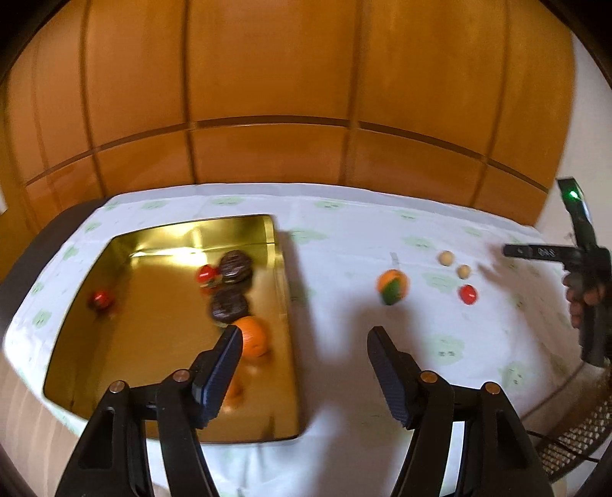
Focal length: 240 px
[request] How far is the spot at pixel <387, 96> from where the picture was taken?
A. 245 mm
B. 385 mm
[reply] B. 385 mm
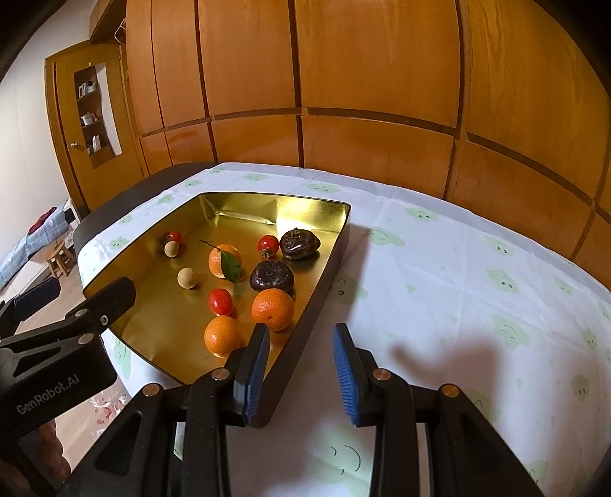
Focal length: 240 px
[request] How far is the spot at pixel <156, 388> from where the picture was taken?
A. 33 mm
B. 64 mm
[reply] B. 64 mm
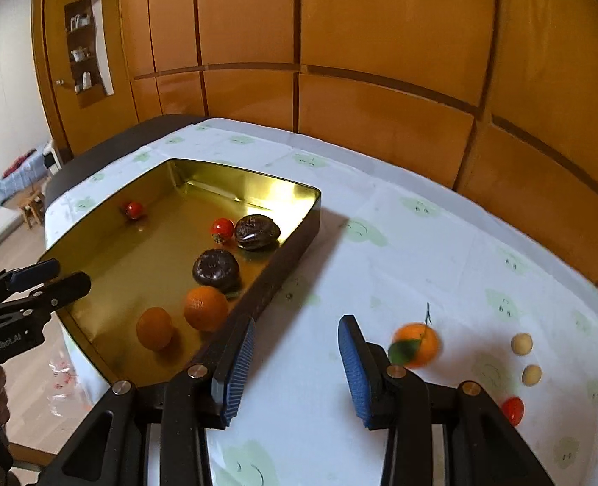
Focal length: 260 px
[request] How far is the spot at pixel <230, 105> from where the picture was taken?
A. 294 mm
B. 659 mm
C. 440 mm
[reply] B. 659 mm
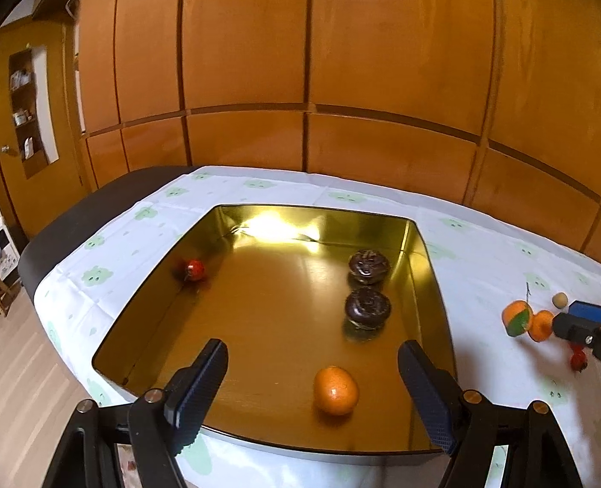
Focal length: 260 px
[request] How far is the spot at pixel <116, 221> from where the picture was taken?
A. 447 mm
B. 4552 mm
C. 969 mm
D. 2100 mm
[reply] A. 447 mm
